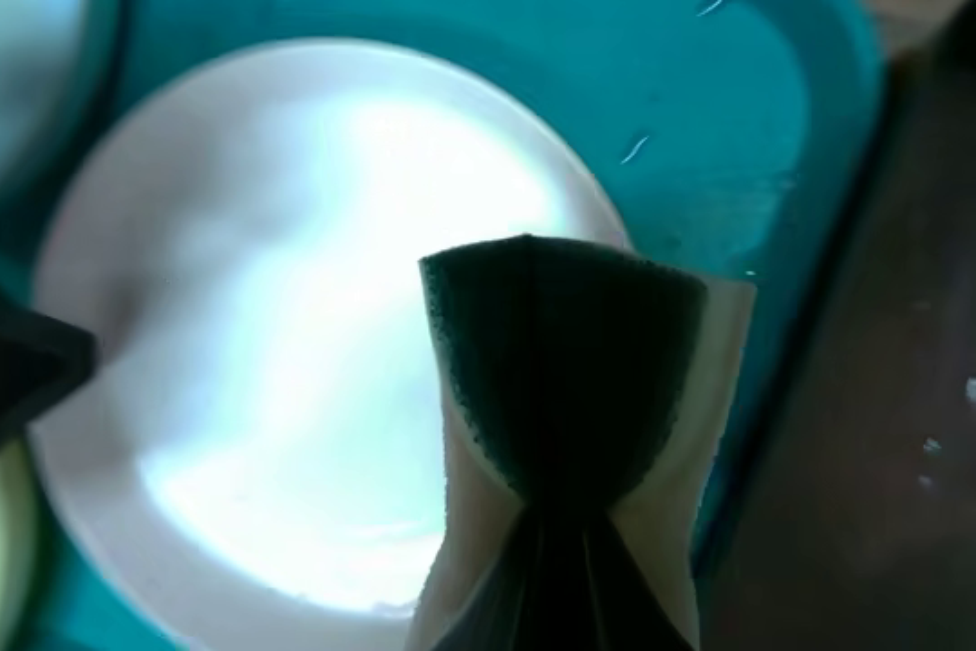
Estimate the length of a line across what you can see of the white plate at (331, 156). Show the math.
Actual size ≈ 19.7 cm
Edges: (132, 602), (434, 60)
Apparent size = √((434 − 132)² + (602 − 60)²) = 620 px
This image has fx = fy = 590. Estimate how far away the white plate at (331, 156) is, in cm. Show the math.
Distance from the camera = focal length × actual size / apparent size = 590 × 19.7 / 620 = 18.7 cm
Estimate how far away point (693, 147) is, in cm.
17.1
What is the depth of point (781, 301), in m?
0.17
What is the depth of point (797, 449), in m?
0.17
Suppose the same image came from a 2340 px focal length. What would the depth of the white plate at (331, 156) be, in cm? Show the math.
Distance from the camera = focal length × actual size / apparent size = 2340 × 19.7 / 620 = 74.4 cm
